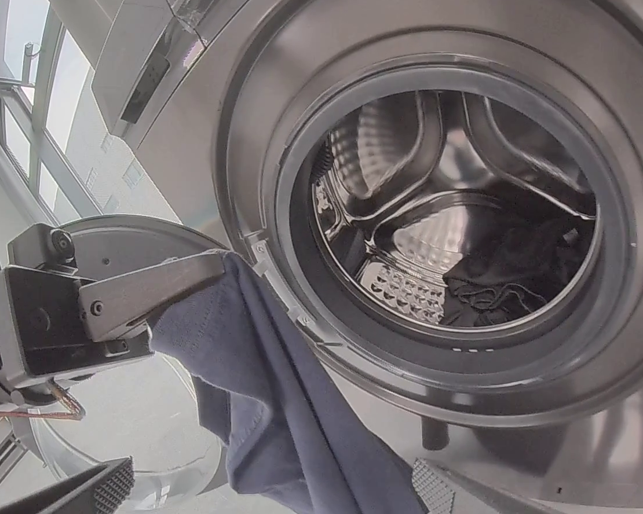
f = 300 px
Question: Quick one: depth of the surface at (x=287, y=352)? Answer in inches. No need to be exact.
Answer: 5 in

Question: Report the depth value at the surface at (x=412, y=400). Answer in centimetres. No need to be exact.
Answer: 37 cm

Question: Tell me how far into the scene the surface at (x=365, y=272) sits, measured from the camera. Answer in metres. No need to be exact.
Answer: 0.60 m

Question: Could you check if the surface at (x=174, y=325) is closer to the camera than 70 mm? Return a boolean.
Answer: False

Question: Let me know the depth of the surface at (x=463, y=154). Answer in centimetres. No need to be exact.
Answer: 45 cm

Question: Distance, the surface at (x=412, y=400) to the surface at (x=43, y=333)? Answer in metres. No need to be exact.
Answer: 0.41 m

